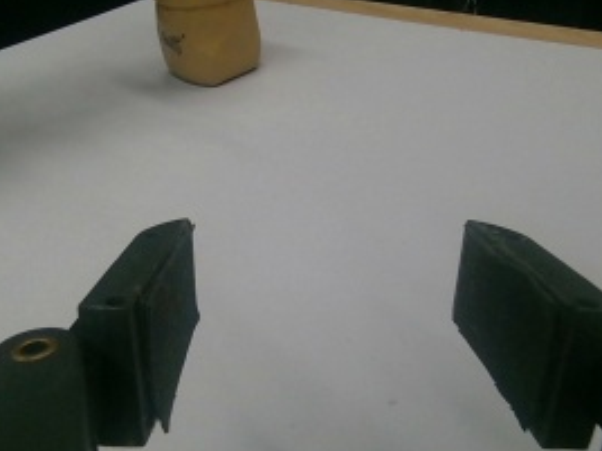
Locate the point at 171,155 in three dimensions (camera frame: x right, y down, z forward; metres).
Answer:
(-0.080, -0.043, 0.300)

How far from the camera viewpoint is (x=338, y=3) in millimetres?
575

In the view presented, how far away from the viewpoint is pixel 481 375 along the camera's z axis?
0.166 m

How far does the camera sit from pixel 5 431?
5.3 cm

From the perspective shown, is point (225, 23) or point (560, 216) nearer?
point (560, 216)

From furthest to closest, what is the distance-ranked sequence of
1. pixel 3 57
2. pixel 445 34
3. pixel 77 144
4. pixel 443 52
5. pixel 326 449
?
pixel 3 57 > pixel 445 34 > pixel 443 52 > pixel 77 144 > pixel 326 449

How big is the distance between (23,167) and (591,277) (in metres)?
0.319

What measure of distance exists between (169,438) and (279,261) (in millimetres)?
89

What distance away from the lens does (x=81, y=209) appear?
0.265 metres

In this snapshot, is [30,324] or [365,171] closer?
[30,324]

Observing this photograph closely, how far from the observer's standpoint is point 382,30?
0.436 metres

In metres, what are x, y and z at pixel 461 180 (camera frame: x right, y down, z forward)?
(0.082, -0.023, 0.253)

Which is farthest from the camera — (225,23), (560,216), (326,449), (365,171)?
(225,23)

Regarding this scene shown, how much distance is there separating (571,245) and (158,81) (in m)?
0.322

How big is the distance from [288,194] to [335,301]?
80mm

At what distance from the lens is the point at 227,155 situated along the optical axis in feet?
0.964

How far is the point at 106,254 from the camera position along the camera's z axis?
23.3 centimetres

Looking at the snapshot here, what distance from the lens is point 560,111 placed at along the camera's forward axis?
29.7 cm

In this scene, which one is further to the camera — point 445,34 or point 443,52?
point 445,34

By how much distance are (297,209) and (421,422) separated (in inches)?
4.84

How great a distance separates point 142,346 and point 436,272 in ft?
0.508

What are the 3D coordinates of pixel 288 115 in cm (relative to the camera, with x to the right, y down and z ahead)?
(-0.9, -7.3, 32.8)

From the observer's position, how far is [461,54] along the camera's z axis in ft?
1.238
